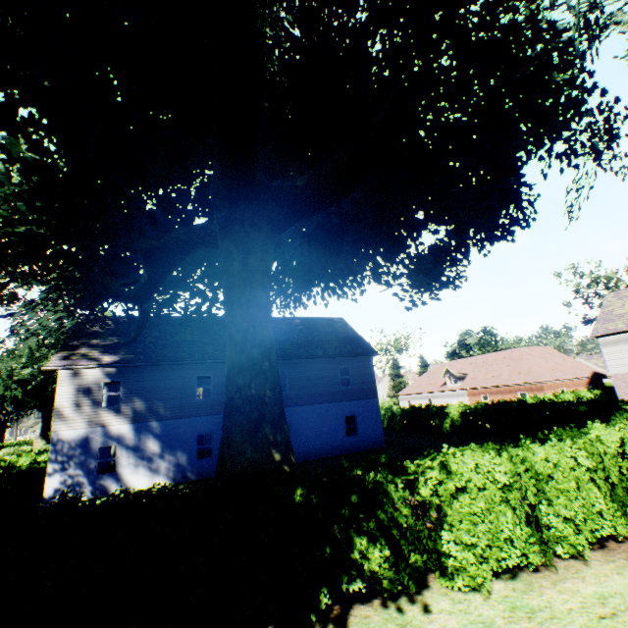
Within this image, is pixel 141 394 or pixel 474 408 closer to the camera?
pixel 141 394

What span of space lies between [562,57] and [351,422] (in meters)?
23.2

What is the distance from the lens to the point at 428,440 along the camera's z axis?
24.4m

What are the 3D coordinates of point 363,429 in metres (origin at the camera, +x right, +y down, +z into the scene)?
(3.62, 8.42, 22.94)

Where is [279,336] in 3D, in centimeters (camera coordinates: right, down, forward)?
(-277, 175, 2494)

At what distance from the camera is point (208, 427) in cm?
1930

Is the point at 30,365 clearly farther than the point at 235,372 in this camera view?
Yes

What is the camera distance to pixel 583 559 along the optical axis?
21.6 ft

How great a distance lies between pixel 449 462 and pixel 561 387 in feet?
118

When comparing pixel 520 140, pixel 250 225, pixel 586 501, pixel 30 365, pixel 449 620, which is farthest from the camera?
pixel 30 365

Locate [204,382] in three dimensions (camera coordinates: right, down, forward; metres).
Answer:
(-10.19, 6.35, 29.25)

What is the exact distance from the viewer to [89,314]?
15039mm

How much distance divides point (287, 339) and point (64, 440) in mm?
14567

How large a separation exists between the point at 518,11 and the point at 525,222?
709 centimetres

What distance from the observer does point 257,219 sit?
9.86 m

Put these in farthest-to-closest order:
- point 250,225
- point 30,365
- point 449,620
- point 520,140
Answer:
1. point 30,365
2. point 520,140
3. point 250,225
4. point 449,620

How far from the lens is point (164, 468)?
17891 mm

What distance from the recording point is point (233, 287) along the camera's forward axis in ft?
32.7

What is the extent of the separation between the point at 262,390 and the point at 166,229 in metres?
7.28

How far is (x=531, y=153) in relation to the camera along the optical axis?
1140cm

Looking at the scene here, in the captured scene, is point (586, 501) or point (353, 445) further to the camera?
point (353, 445)

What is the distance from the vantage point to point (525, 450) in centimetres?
697

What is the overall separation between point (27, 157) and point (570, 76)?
17807 millimetres
